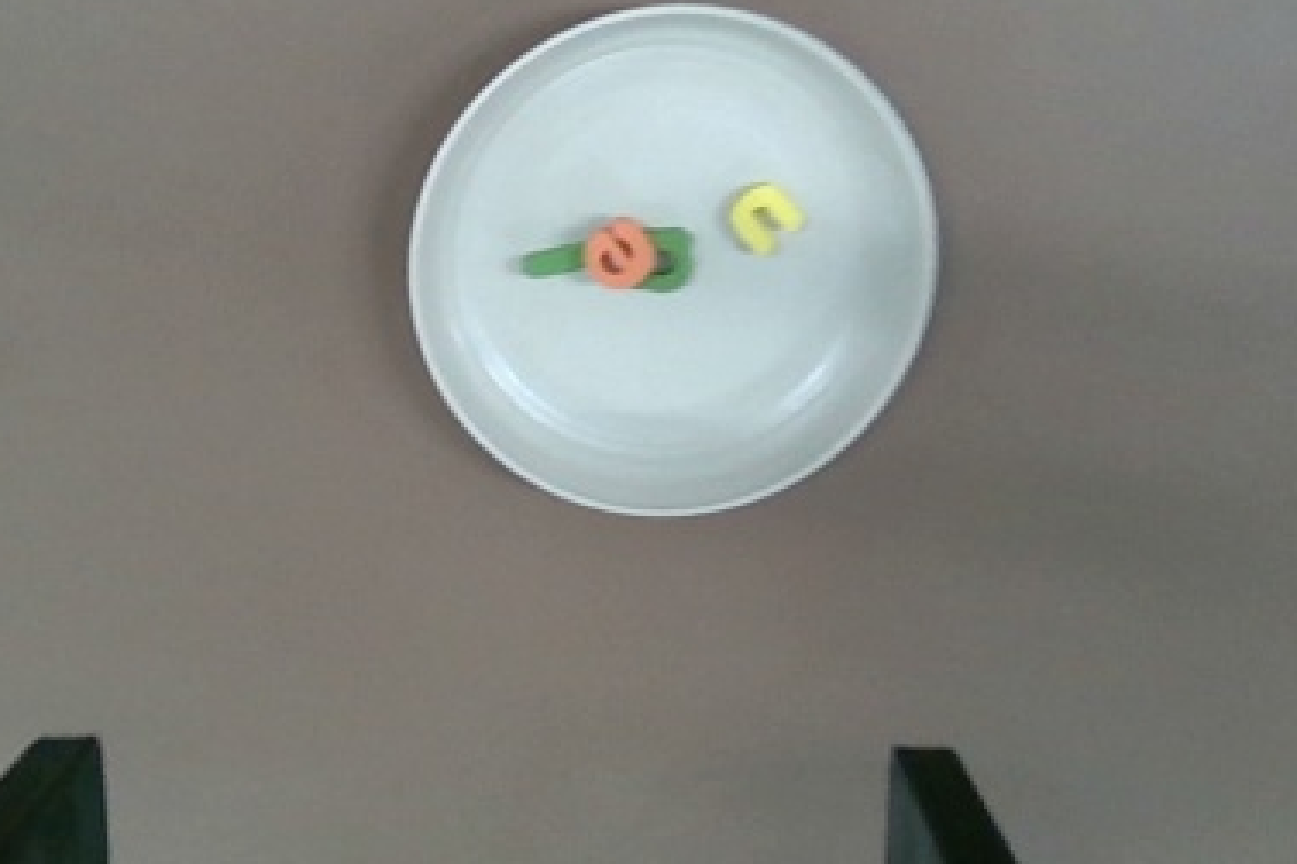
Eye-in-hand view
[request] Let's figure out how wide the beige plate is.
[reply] About 203 mm.
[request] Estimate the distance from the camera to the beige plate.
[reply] About 529 mm.
